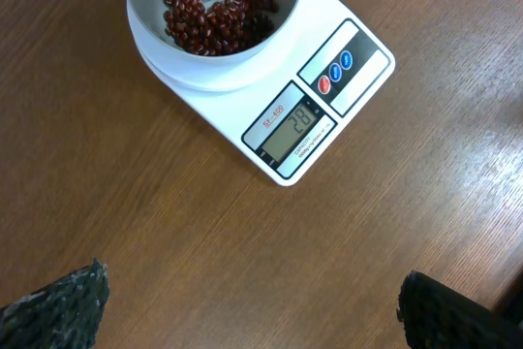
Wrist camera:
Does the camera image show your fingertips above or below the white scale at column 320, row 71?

The fingertips appear below the white scale at column 320, row 71 in the camera image.

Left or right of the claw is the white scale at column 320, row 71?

My answer: right.

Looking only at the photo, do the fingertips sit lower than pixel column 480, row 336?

No.

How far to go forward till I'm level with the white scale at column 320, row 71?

213 mm more.

